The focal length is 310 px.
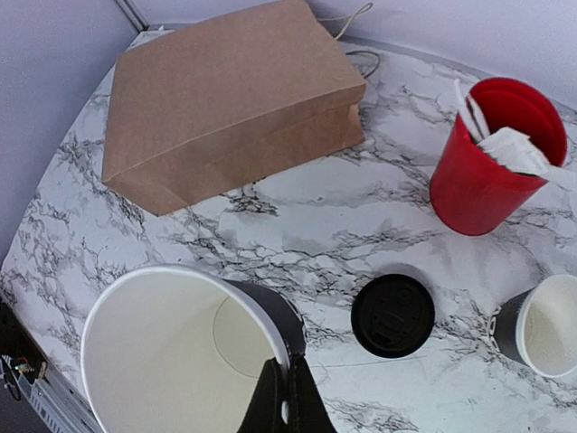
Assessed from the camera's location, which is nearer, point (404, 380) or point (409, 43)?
point (404, 380)

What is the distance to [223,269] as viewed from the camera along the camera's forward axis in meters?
0.378

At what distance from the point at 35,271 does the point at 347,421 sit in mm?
587

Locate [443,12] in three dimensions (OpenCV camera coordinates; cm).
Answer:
(22.9, -29.7, 35.0)

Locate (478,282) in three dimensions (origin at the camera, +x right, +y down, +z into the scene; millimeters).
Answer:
(218, 76, 307)

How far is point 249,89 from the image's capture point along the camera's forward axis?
314 mm

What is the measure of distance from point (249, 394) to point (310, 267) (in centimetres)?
21.1

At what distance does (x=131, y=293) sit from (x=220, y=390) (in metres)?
0.082

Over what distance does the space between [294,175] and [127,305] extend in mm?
313

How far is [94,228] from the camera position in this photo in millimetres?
450

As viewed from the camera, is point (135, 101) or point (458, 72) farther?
point (458, 72)

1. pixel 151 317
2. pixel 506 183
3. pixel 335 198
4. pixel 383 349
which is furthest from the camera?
pixel 335 198

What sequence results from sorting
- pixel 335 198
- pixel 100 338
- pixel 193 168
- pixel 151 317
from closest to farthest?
1. pixel 100 338
2. pixel 151 317
3. pixel 193 168
4. pixel 335 198

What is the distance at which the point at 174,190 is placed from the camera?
1.212 ft

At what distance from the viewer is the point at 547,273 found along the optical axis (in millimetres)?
287

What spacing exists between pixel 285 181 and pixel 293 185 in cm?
1.3

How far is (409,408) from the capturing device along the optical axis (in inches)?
10.99

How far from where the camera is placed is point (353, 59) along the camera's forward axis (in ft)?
1.472

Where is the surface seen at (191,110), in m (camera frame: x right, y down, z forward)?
(-0.108, -0.117, 0.322)

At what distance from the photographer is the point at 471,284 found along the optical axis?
309 millimetres

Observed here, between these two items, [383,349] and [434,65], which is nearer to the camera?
[383,349]

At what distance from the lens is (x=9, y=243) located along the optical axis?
20.26 inches

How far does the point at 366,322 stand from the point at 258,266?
14.5 centimetres
